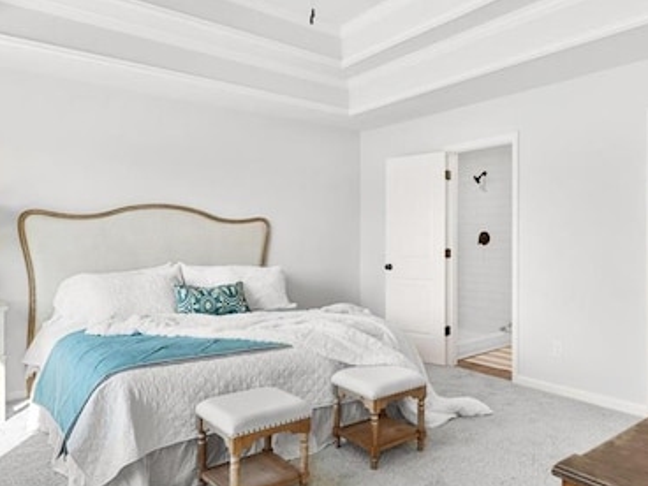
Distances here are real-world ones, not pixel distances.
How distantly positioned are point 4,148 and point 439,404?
3.61 m

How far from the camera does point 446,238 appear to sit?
196 inches

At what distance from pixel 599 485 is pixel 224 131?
4.69 metres

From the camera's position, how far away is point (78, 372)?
2.76m

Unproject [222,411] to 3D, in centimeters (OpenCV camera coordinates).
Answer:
(-43, 74, 235)

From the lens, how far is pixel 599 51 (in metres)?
3.28

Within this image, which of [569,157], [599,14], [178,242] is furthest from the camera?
[178,242]

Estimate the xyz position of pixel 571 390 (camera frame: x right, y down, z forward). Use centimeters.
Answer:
(191, 114, 380)

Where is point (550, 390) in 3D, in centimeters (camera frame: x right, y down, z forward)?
(180, 117, 393)

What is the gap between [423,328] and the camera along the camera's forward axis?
16.8 feet

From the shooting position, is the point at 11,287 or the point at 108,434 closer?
the point at 108,434

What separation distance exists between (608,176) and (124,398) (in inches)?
133

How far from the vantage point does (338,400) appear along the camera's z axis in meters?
3.03

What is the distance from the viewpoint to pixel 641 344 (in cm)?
338

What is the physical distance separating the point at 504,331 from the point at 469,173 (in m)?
2.00

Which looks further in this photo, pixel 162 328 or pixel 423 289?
pixel 423 289

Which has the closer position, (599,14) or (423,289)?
(599,14)

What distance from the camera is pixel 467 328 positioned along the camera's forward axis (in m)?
6.31

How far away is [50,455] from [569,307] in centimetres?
356

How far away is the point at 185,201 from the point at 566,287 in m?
3.32

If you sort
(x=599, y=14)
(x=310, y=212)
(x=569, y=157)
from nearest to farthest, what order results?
(x=599, y=14) → (x=569, y=157) → (x=310, y=212)

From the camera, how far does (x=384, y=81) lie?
4.74 m

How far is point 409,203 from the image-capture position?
5.28 m
